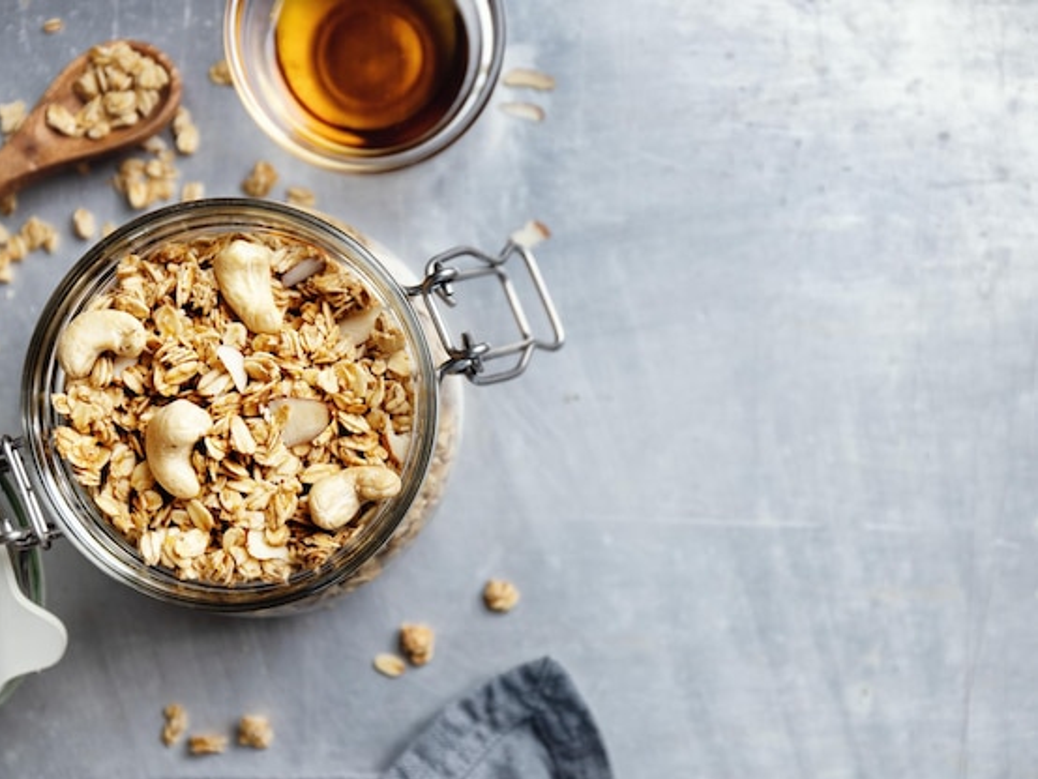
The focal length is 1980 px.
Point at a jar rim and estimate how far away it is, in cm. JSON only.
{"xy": [51, 382], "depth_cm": 51.2}
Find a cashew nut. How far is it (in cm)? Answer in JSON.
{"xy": [248, 285], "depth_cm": 48.9}
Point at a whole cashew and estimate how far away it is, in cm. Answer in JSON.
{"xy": [177, 446], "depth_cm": 47.9}
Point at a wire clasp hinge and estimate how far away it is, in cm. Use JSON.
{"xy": [474, 349], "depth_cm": 50.8}
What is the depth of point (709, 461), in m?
0.587
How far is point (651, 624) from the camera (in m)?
0.589
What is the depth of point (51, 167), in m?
0.578
